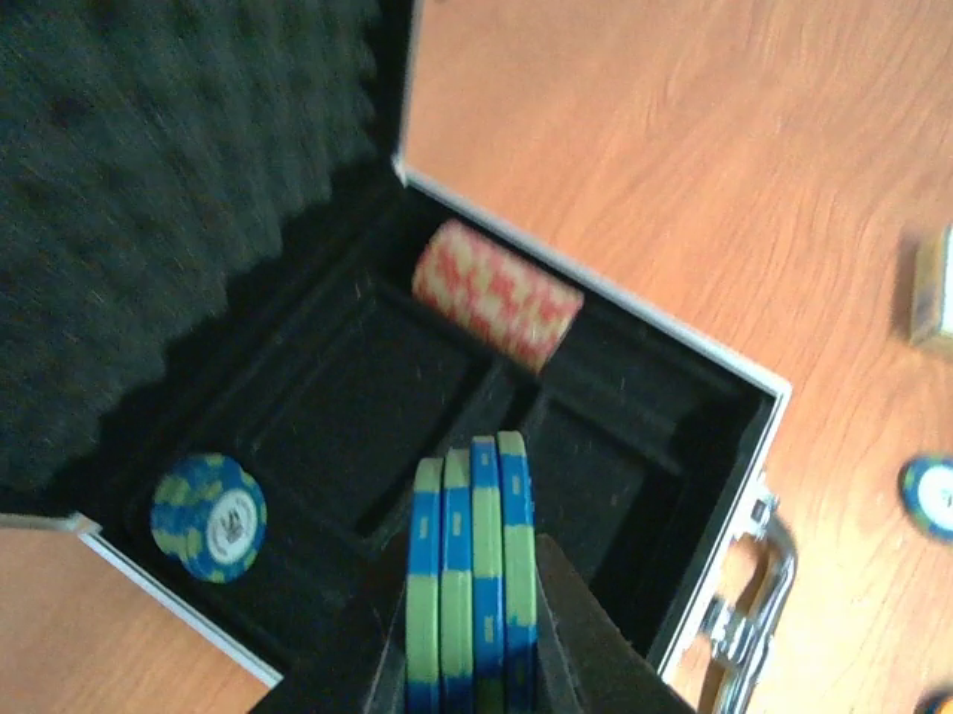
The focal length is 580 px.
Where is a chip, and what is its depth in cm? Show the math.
Location: (928, 475)
Endpoints: (926, 457), (926, 531)
Apparent span = 531 - 457 = 74 px
Physical span: about 3.5 cm
Depth = focal length * physical span / apparent span = 580 * 3.5 / 74 = 27.4 cm
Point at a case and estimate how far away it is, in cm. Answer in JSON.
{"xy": [329, 380], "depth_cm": 26.2}
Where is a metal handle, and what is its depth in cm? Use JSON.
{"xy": [739, 635], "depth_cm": 22.5}
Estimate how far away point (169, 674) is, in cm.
22.1
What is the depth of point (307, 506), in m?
0.232
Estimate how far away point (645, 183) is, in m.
0.331
